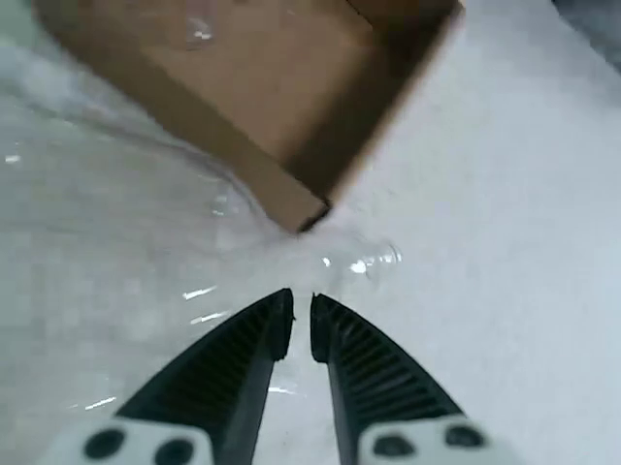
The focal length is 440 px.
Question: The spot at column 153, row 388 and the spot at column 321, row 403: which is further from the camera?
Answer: the spot at column 321, row 403

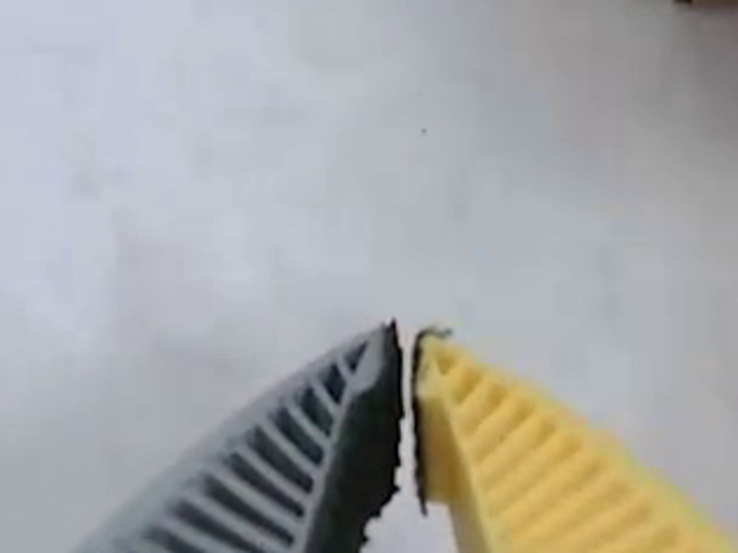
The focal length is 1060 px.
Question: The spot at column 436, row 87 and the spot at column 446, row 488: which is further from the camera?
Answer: the spot at column 436, row 87

